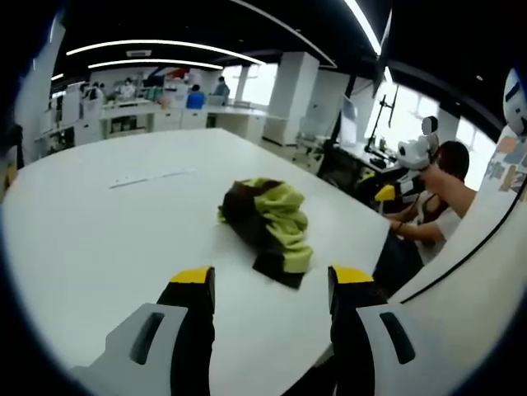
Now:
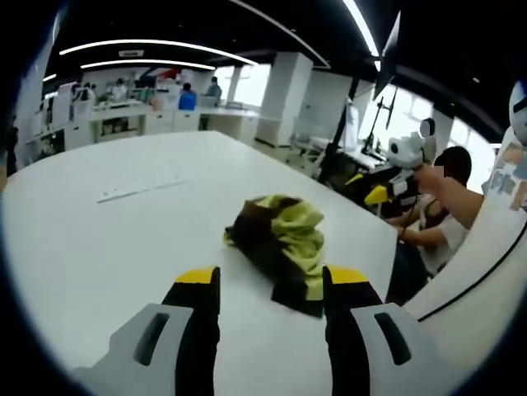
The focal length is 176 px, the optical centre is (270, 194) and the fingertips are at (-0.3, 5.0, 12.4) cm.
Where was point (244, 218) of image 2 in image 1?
[232, 196]
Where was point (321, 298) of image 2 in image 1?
[299, 271]
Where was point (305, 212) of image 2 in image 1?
[286, 193]
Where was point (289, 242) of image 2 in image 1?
[272, 219]
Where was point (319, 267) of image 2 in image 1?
[301, 244]
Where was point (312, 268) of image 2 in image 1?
[292, 243]
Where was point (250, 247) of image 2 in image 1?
[238, 221]
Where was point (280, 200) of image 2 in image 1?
[264, 182]
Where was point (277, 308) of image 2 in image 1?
[258, 276]
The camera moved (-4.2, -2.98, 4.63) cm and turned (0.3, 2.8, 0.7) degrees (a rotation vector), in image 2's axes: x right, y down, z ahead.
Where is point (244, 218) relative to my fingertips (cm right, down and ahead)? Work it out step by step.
Same point in image 1: (232, 196)
Lens distortion: small
With the camera's turn undone = (232, 196) rotated by (-0.3, -2.8, -0.7) degrees = (223, 197)
Parallax in x = 223 - 244 = -21 px
Pixels from centre = 223 - 270 = -47 px
Depth = (focal length * move right - pixels from centre * move ahead) / parallax = (176 * (-4.2) - (-47) * 4.63) / (-21) = (-739.2 - (-217.61)) / (-21) = -521.59 / (-21) = 24.8 cm
Right of the camera: about -3.8 cm
Down from the camera: about 3.3 cm
From the fingertips = (right, down, depth) - fingertips = (-3.8, 3.3, 24.8) - (-0.3, 5.0, 12.4) = (-3.5, -1.7, 12.4) cm
Between the fingers? no
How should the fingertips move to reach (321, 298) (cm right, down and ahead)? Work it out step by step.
Same point in image 1: (299, 271)
Lens distortion: too large to triangulate
Depth: about 23.5 cm
Right of the camera: about 8.0 cm
Down from the camera: about 16.4 cm
From the fingertips = (right, down, depth) - fingertips = (8.0, 16.4, 23.5) - (-0.3, 5.0, 12.4) = (8.3, 11.4, 11.1) cm
Between the fingers? no
